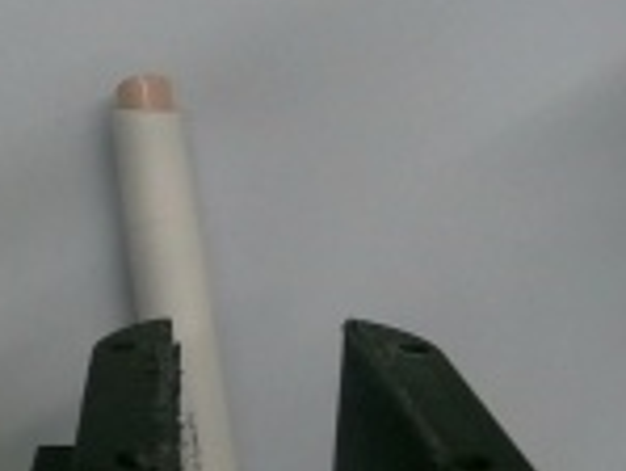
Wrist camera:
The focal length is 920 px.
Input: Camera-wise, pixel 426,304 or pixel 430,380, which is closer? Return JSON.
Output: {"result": "pixel 430,380"}
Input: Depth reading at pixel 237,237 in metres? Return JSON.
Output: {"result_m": 0.173}
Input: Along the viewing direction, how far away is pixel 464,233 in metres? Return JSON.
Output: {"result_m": 0.182}
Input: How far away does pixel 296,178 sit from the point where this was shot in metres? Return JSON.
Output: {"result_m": 0.179}
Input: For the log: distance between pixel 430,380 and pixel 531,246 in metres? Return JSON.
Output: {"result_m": 0.097}
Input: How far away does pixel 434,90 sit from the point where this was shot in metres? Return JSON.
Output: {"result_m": 0.191}
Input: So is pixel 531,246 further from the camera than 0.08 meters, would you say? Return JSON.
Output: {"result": true}
